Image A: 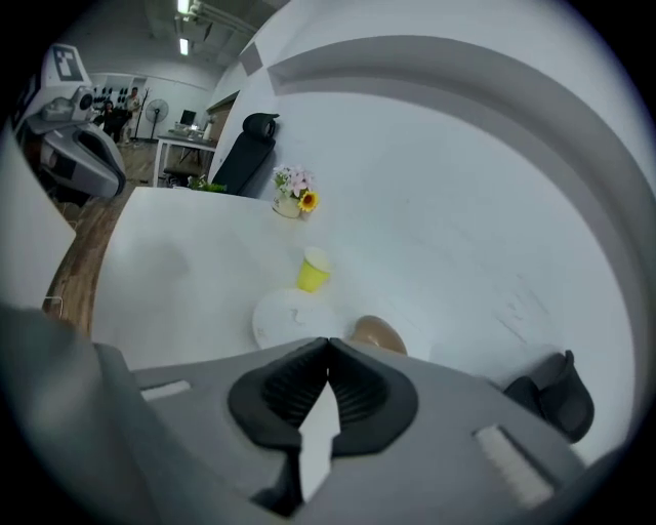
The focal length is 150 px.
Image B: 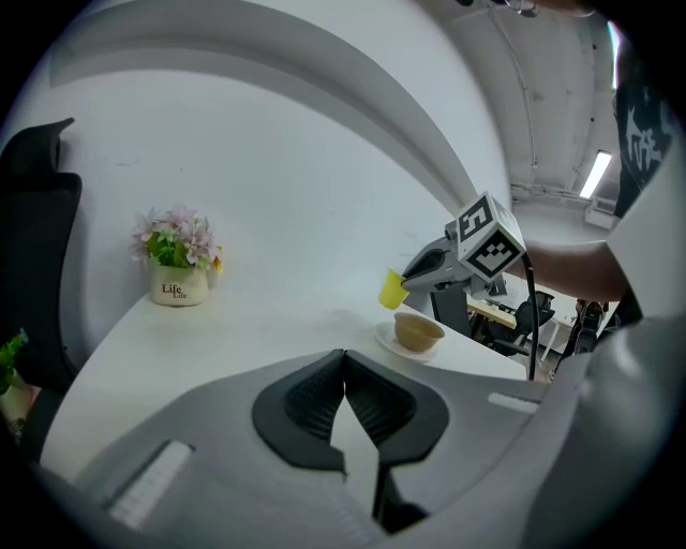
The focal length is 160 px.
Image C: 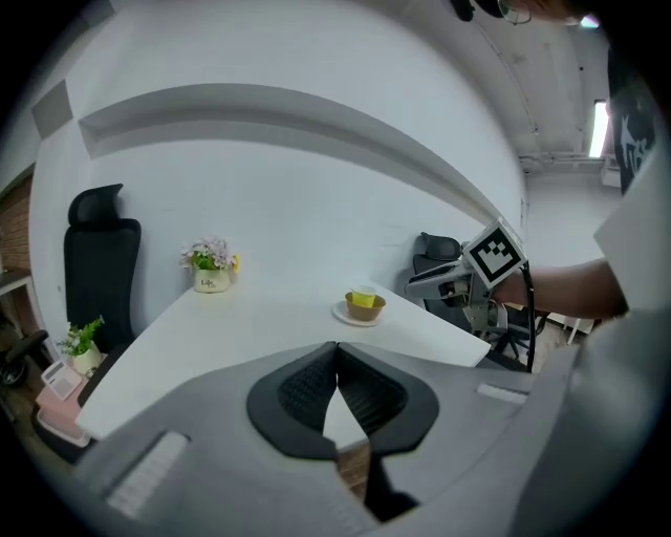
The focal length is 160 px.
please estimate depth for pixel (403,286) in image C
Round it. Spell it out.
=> Ninety-four centimetres
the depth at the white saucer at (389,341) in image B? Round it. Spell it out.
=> Thirty-two centimetres
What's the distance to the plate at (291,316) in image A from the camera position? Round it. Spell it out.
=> Twenty-five centimetres
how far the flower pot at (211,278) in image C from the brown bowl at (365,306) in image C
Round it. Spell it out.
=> Forty-nine centimetres
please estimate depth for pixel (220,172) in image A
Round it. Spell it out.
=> Eighty-four centimetres
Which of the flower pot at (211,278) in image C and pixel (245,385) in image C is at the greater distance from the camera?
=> The flower pot at (211,278) in image C
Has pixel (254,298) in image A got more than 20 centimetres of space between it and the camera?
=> Yep
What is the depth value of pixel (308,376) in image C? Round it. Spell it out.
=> Seven centimetres
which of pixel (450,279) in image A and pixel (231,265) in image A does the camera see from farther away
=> Pixel (450,279) in image A
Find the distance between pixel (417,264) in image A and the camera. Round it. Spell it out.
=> Forty centimetres
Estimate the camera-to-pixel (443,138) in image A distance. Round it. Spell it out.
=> Thirty centimetres
